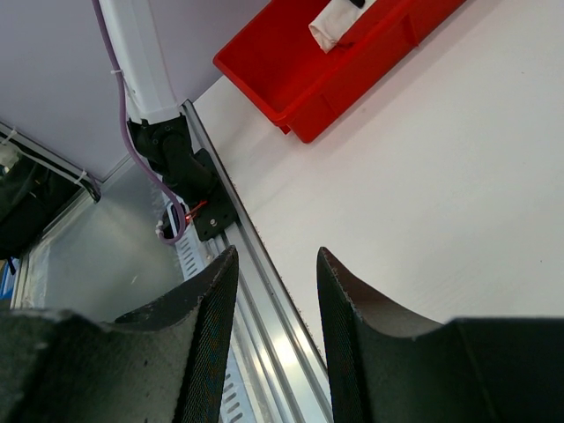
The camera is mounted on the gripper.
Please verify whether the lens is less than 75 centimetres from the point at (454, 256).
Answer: yes
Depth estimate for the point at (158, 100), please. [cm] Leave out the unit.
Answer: 44.7
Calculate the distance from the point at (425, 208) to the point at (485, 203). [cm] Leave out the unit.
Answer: 5.5
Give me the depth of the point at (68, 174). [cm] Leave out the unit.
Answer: 75.9
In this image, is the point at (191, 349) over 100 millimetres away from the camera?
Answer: no
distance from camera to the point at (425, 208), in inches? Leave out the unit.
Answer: 14.1
